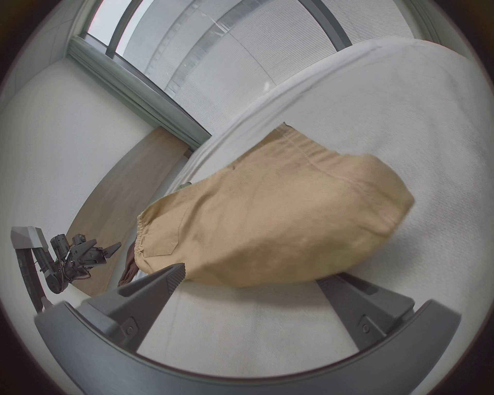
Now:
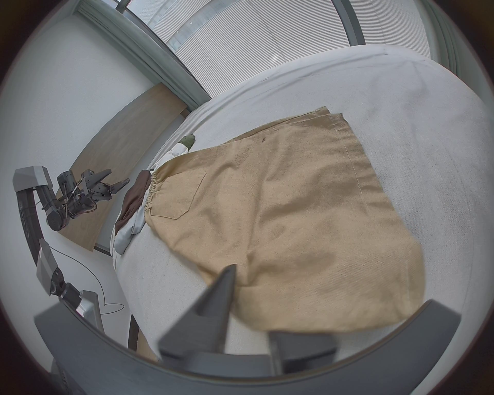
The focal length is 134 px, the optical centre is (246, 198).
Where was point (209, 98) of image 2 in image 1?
[209, 136]
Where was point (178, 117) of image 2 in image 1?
[182, 158]
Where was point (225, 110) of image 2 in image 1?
[221, 149]
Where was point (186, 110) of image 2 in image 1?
[188, 151]
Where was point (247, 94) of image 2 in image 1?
[244, 127]
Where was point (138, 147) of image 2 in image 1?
[142, 194]
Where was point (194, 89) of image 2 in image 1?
[193, 129]
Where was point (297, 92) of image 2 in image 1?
[303, 113]
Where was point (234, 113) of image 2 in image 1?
[230, 152]
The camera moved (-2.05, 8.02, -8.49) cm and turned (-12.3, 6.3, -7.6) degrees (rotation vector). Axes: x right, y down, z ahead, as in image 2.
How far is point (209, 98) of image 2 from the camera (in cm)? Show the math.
In image 1: (209, 136)
Lens distortion: too large to triangulate
Depth: about 108.6 cm
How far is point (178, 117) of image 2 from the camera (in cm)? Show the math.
In image 1: (182, 158)
Lens distortion: too large to triangulate
Depth: about 112.5 cm
